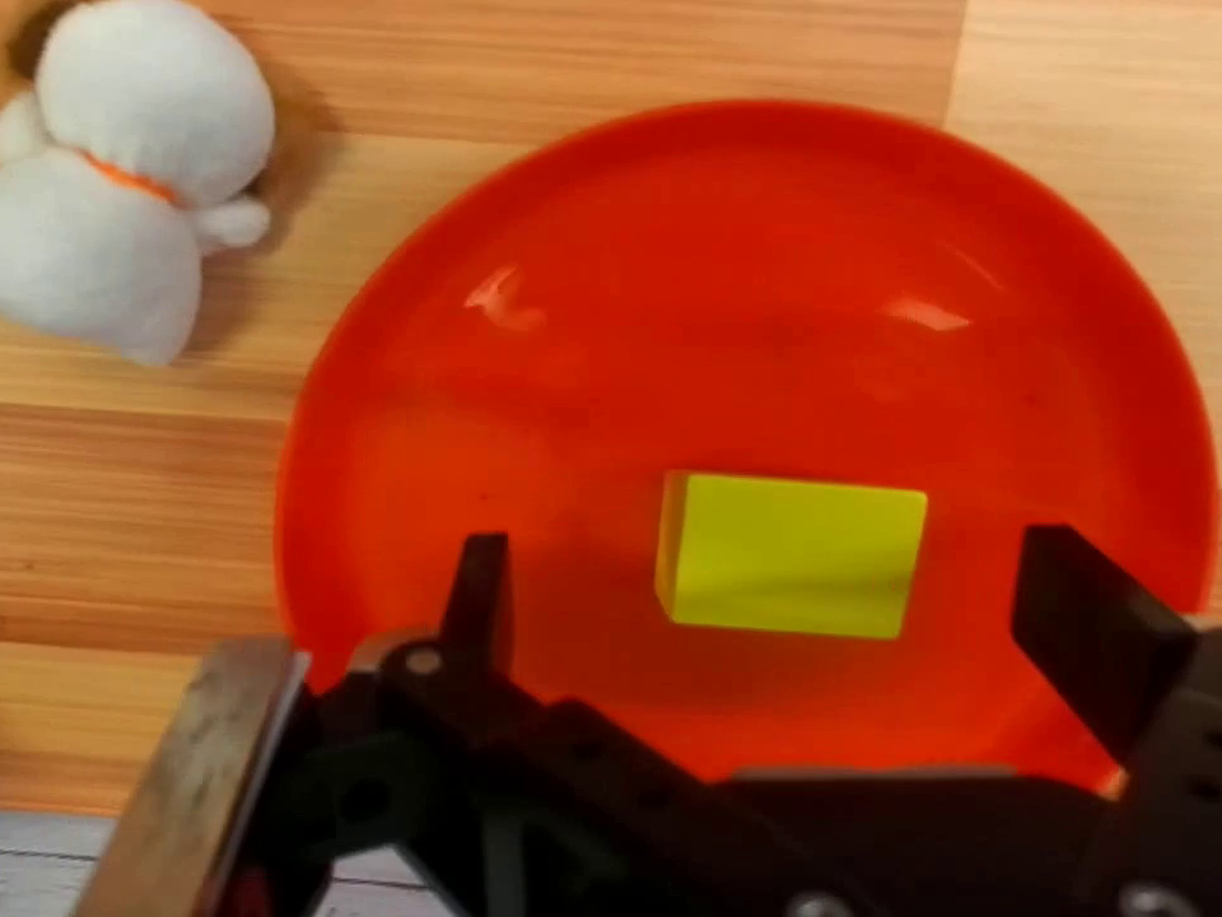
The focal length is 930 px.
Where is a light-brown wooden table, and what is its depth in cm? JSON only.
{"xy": [77, 511], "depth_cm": 21.8}
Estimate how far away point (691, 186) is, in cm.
18.3
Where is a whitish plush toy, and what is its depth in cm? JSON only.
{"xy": [139, 164], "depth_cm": 16.6}
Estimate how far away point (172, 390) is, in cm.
20.7
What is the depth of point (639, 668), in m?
0.221
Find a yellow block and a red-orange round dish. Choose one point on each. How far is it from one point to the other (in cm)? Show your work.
Yellow block: at (793, 558), depth ≈ 20.0 cm
Red-orange round dish: at (738, 293), depth ≈ 19.1 cm
Offset across the image ≈ 5.7 cm
Depth offset = 20.0 − 19.1 = 0.9 cm
Straight-line distance = √(offset across the image² + depth offset²) = √(5.7² + 0.9²) = 5.8 cm
